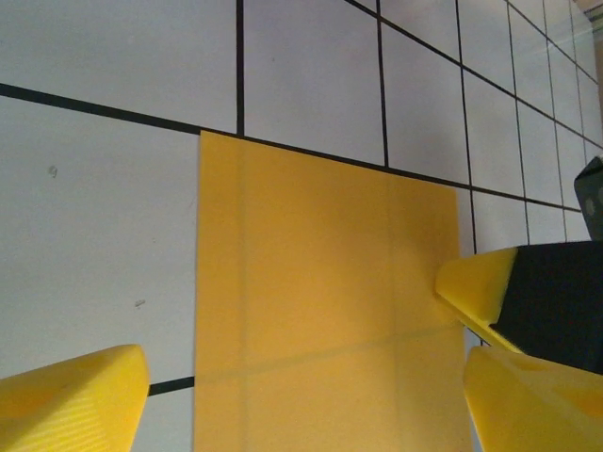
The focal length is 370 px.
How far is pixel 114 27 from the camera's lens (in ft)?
0.45

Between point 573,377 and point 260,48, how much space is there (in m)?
0.17

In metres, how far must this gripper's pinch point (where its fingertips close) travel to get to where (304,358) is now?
0.09

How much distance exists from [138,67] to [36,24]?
0.03 metres

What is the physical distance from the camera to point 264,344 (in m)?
0.16

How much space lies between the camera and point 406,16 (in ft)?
0.84

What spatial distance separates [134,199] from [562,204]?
1.452 feet

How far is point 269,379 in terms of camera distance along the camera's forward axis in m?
0.16

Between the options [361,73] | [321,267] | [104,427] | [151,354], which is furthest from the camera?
[361,73]

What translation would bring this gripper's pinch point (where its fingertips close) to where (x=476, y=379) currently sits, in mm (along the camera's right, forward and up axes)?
(41, -5, -2)

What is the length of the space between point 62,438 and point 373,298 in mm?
167

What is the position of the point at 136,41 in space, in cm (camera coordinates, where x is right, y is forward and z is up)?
(-6.3, 14.1, 7.1)

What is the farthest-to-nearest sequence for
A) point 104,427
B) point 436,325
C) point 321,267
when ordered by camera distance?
point 436,325
point 321,267
point 104,427

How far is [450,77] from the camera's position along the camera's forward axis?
28.4 centimetres

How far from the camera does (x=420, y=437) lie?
0.22 m

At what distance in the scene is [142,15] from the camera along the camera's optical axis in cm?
14.4

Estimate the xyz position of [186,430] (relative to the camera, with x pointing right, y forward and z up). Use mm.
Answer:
(-43, 139, -76)

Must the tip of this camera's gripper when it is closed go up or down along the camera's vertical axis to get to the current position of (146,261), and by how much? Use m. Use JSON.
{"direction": "up", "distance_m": 0.022}

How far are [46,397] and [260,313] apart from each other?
98 millimetres

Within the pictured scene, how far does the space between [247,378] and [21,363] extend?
80 mm

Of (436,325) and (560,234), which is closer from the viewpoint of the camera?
(436,325)

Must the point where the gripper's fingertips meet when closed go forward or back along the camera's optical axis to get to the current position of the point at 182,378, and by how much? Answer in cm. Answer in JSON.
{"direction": "forward", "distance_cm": 4.6}

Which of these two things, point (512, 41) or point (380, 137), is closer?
point (380, 137)

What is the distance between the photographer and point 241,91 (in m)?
0.17

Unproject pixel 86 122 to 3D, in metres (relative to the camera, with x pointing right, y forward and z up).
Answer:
(-0.074, 0.128, 0.037)

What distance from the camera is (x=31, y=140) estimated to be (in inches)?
4.65

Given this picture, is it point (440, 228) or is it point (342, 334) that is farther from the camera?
point (440, 228)
